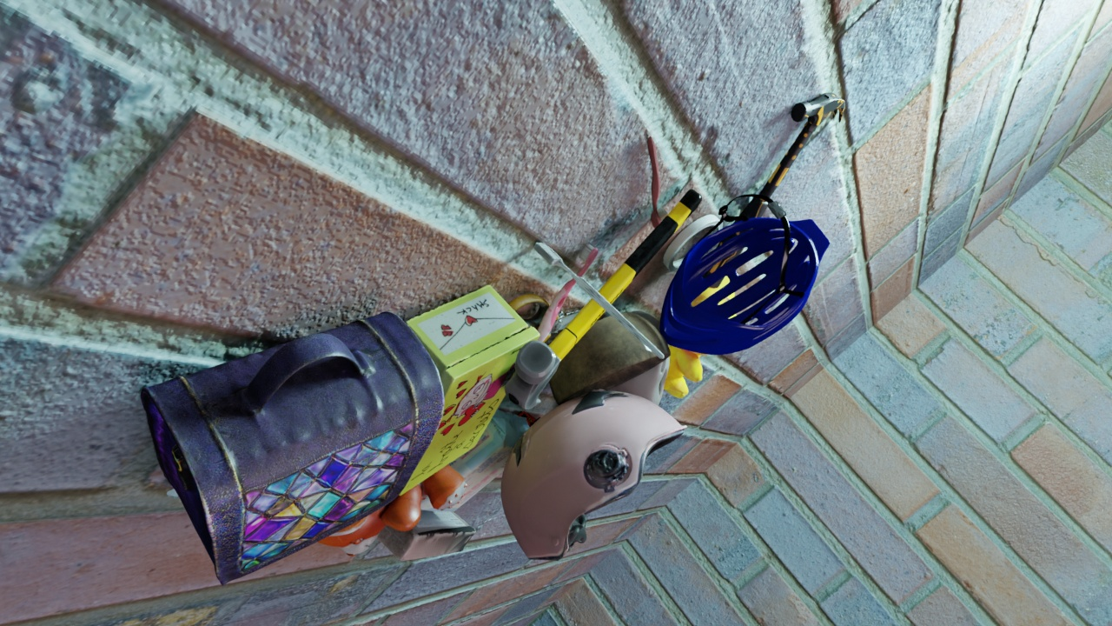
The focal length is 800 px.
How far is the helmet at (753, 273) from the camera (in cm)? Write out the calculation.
Edges: (777, 203), (703, 354)
Real size across the line of sight ~ 20.9 cm
Apparent size = sqrt((777 - 703)**2 + (354 - 203)**2) = 168 px
Depth = focal length * real size / apparent size = 800 * 20.9 / 168 = 99.5 cm
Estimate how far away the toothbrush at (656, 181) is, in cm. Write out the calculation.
Edges: (651, 136), (656, 226)
Real size across the line of sight ~ 9.7 cm
Apparent size = sqrt((656 - 651)**2 + (226 - 136)**2) = 90 px
Depth = focal length * real size / apparent size = 800 * 9.7 / 90 = 86.2 cm
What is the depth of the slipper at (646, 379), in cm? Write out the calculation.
Edges: (647, 313), (622, 391)
Real size across the line of sight ~ 12.2 cm
Apparent size = sqrt((647 - 622)**2 + (391 - 313)**2) = 82 px
Depth = focal length * real size / apparent size = 800 * 12.2 / 82 = 119.0 cm
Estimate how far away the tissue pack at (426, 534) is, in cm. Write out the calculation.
Edges: (382, 543), (469, 524)
Real size across the line of sight ~ 12.3 cm
Apparent size = sqrt((469 - 382)**2 + (543 - 524)**2) = 89 px
Depth = focal length * real size / apparent size = 800 * 12.3 / 89 = 110.6 cm
